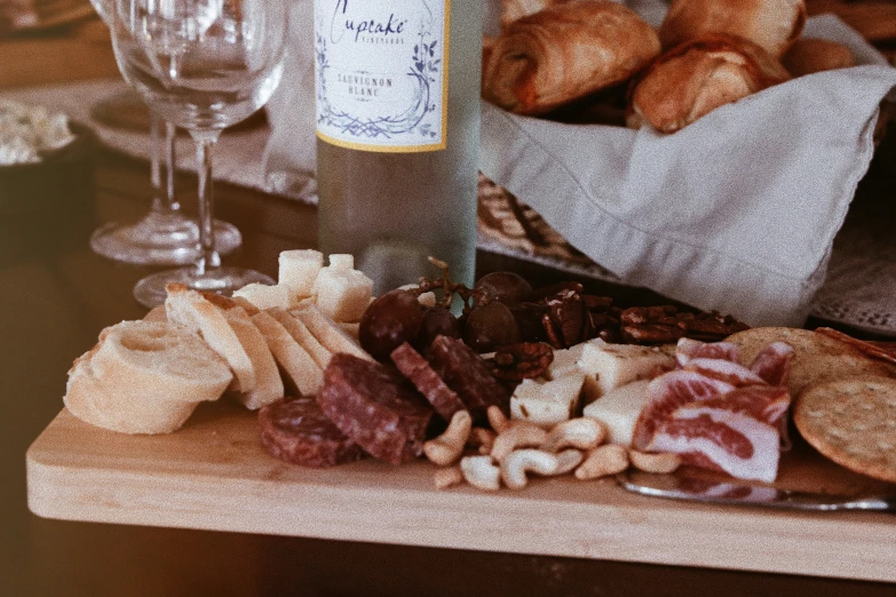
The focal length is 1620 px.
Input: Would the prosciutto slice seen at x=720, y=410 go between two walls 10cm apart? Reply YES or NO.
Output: YES
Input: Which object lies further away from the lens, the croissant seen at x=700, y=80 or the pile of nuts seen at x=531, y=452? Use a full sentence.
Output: In this photo, of the croissant seen at x=700, y=80 and the pile of nuts seen at x=531, y=452, the more distant one is the croissant.
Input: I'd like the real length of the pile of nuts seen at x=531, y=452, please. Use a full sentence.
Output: The span of the pile of nuts seen at x=531, y=452 along its longest direction is 9.9cm.
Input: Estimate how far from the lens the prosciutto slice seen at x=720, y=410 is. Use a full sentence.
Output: The prosciutto slice seen at x=720, y=410 appears at a camera distance of 63.0cm.
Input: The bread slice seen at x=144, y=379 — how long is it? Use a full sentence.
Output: In real life, the bread slice seen at x=144, y=379 is about 6.5cm long.
